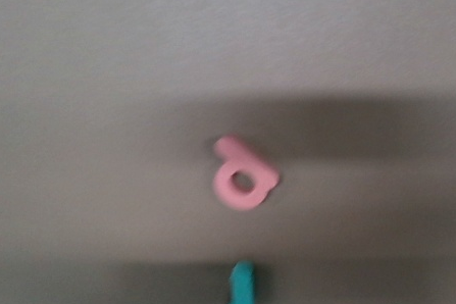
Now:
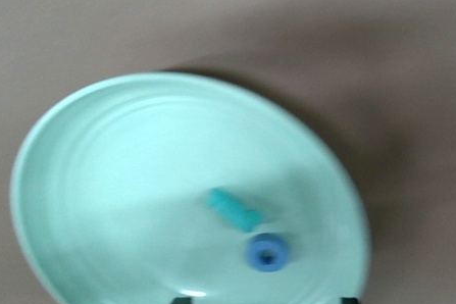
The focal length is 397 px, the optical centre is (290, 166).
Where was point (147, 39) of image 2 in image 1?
out of view
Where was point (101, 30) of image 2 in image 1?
out of view
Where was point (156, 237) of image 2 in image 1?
out of view
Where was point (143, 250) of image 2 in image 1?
out of view
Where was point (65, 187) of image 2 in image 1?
out of view
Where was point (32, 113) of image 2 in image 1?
out of view
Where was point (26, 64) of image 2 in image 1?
out of view
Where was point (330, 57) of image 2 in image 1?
out of view
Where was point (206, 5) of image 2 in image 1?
out of view
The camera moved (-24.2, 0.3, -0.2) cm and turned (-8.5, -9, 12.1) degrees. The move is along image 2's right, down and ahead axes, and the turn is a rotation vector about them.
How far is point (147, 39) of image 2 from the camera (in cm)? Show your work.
Match in image 1: out of view, so can't triangulate
Depth ≈ 19.9 cm
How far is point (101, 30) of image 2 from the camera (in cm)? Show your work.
Match in image 1: out of view, so can't triangulate
Depth ≈ 19.9 cm
